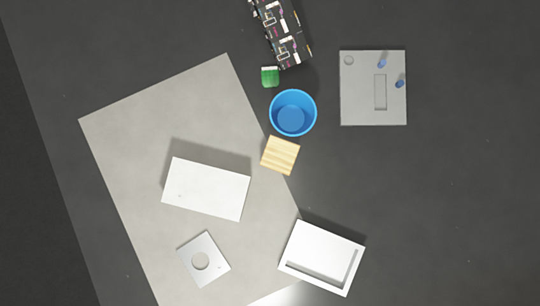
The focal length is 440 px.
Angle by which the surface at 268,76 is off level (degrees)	0°
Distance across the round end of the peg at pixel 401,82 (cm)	1.2 centimeters
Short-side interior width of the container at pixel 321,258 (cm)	7.4 centimeters
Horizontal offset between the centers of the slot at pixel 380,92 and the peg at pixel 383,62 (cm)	4.8 centimeters
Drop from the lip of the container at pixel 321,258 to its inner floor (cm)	2.7 centimeters
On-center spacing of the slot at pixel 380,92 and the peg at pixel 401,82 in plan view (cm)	3.5 centimeters
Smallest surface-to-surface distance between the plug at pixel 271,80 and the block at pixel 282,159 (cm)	9.0 centimeters
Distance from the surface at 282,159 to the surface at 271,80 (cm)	15.1 centimeters
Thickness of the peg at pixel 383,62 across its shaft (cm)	1.1 centimeters
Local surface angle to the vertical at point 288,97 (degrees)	10°
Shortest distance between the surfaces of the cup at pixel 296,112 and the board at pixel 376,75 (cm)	5.9 centimeters
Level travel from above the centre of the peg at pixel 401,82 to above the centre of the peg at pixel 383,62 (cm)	4.8 centimeters
